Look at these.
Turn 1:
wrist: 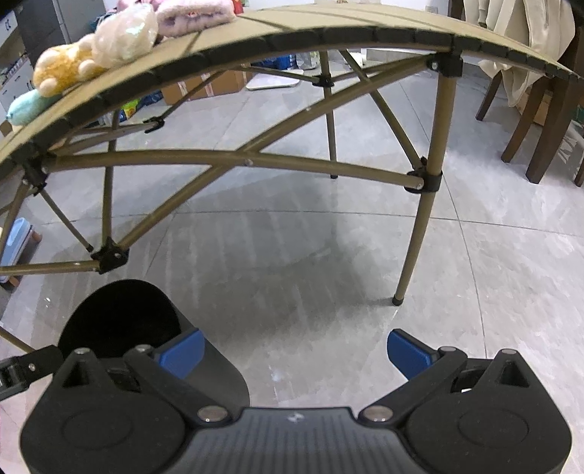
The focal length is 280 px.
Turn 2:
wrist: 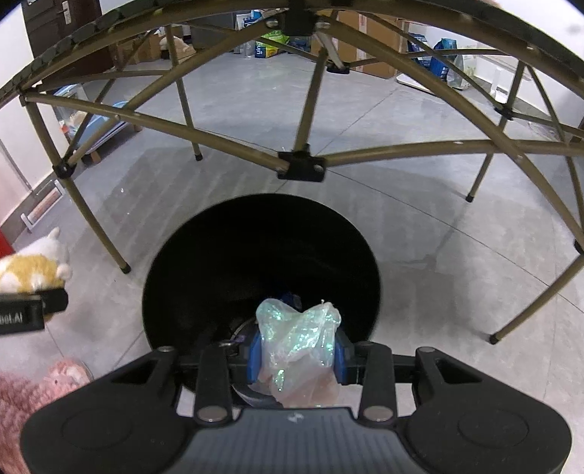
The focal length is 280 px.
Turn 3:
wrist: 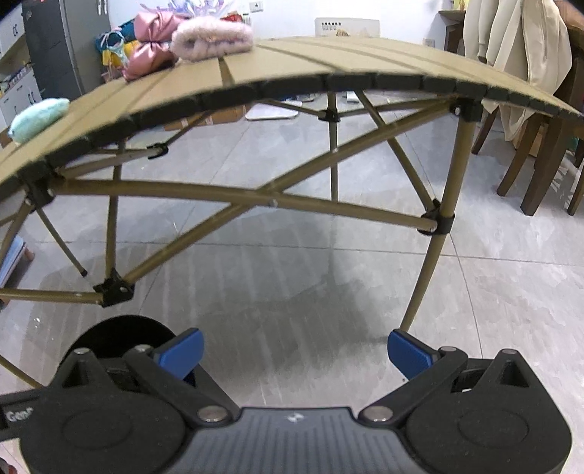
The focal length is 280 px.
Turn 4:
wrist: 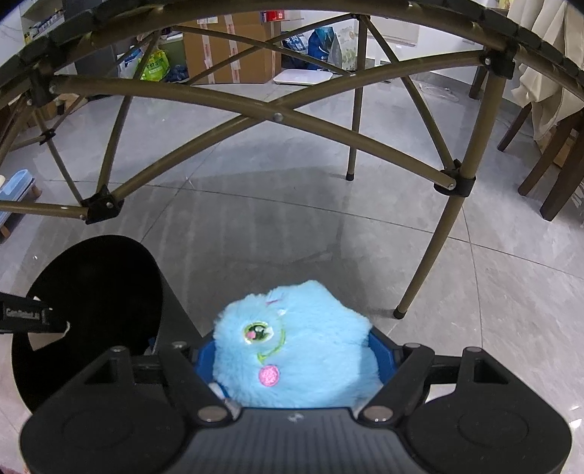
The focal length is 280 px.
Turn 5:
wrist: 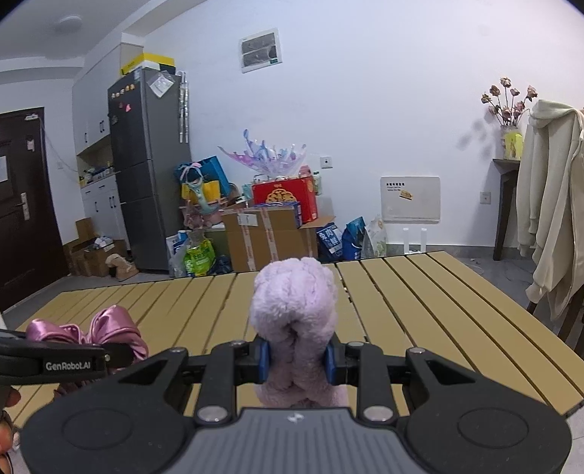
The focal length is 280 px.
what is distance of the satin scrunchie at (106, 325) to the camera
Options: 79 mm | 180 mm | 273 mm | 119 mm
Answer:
180 mm
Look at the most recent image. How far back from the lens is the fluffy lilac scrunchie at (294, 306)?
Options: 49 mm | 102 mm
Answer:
102 mm
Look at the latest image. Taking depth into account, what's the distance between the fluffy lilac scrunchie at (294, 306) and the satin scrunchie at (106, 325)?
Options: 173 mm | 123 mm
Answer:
173 mm
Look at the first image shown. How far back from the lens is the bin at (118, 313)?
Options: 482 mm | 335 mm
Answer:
335 mm
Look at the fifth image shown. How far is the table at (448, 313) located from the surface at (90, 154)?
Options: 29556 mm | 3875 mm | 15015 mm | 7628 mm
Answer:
3875 mm
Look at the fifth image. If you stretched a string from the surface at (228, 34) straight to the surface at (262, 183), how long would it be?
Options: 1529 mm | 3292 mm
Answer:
1529 mm
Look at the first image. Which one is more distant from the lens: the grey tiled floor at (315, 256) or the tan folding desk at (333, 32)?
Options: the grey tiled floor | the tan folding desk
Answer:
the grey tiled floor
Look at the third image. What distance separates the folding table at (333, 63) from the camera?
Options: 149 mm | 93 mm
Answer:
149 mm
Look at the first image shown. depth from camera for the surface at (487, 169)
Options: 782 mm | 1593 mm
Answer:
782 mm
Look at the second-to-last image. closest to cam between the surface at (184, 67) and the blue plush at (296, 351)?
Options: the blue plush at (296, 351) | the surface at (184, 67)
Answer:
the blue plush at (296, 351)
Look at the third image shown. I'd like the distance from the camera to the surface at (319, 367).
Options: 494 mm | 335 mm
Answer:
494 mm
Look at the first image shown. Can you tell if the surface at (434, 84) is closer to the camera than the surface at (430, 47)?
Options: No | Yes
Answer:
No
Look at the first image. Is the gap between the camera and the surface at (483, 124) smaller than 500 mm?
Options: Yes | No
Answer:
No
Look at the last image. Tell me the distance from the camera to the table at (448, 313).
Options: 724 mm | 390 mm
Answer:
390 mm
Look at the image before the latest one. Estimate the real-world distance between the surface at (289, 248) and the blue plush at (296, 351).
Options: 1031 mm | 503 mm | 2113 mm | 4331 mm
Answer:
503 mm
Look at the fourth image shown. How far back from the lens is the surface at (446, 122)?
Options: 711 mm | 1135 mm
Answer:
1135 mm
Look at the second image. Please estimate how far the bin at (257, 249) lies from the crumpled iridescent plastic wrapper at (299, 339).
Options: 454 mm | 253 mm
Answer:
253 mm
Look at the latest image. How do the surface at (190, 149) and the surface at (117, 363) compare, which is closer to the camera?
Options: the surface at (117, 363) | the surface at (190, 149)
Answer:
the surface at (117, 363)
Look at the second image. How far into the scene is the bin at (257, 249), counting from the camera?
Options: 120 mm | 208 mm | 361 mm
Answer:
361 mm
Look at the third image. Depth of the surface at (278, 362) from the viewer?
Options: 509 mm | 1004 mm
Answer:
509 mm
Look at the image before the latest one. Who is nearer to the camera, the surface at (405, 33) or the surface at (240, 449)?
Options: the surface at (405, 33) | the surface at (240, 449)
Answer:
the surface at (240, 449)
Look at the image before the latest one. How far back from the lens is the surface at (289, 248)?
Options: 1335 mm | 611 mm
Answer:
611 mm
